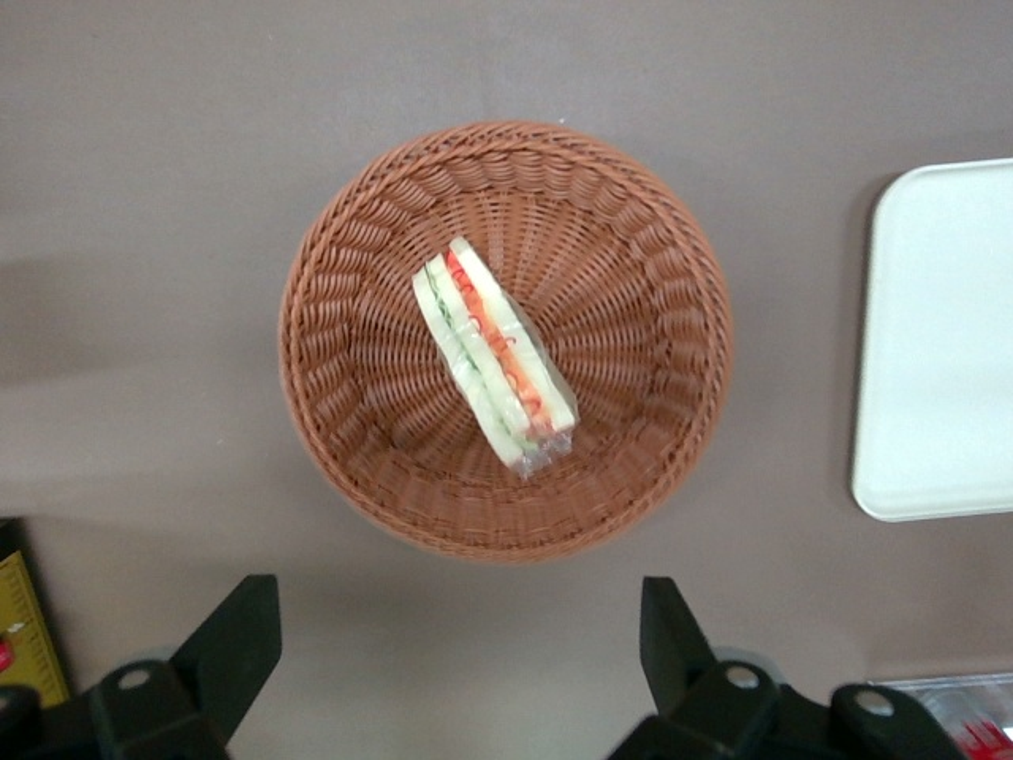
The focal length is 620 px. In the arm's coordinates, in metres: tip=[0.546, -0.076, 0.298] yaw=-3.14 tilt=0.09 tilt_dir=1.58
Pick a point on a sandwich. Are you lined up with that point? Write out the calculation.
Sandwich: pixel (494, 379)
Going straight down, the gripper lands at: (487, 394)
Error right in the picture ≈ 0.004 m
Error up in the picture ≈ 0.008 m
Picture right, in the arm's axes = (cos(yaw), sin(yaw)) = (cos(-3.14), sin(-3.14)) = (-1.000, -0.002)
Picture up, in the arm's axes = (-sin(yaw), cos(yaw)) = (0.002, -1.000)
Move = error right × picture right + error up × picture up = 0.004 × (-1.000, -0.002) + 0.008 × (0.002, -1.000) = (-0.004, -0.008) m
Target = tip + move = (0.546, -0.076) + (-0.004, -0.008) = (0.542, -0.084) m
Length of the move = √((-0.004)² + (-0.008)²) = 0.009 m
Lined up (within 0.02 m)? 0.009 < 0.02, so yes
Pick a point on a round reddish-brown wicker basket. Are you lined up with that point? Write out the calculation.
Round reddish-brown wicker basket: pixel (326, 303)
Going straight down, the gripper lands at: (487, 394)
Error right in the picture ≈ -0.107 m
Error up in the picture ≈ 0.044 m
Picture right, in the arm's axes = (cos(yaw), sin(yaw)) = (cos(-3.14), sin(-3.14)) = (-1.000, -0.002)
Picture up, in the arm's axes = (-sin(yaw), cos(yaw)) = (0.002, -1.000)
Move = error right × picture right + error up × picture up = -0.107 × (-1.000, -0.002) + 0.044 × (0.002, -1.000) = (0.107, -0.044) m
Target = tip + move = (0.546, -0.076) + (0.107, -0.044) = (0.653, -0.120) m
Length of the move = √(0.107² + (-0.044)²) = 0.116 m
Lined up (within 0.02 m)? 0.116 ≥ 0.02, so no
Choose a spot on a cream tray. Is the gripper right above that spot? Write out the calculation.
Cream tray: pixel (942, 341)
Going straight down, the gripper lands at: (487, 394)
Error right in the picture ≈ 0.334 m
Error up in the picture ≈ 0.008 m
Picture right, in the arm's axes = (cos(yaw), sin(yaw)) = (cos(-3.14), sin(-3.14)) = (-1.000, -0.002)
Picture up, in the arm's axes = (-sin(yaw), cos(yaw)) = (0.002, -1.000)
Move = error right × picture right + error up × picture up = 0.334 × (-1.000, -0.002) + 0.008 × (0.002, -1.000) = (-0.334, -0.009) m
Target = tip + move = (0.546, -0.076) + (-0.334, -0.009) = (0.212, -0.085) m
Length of the move = √((-0.334)² + (-0.009)²) = 0.334 m
Lined up (within 0.02 m)? 0.334 ≥ 0.02, so no
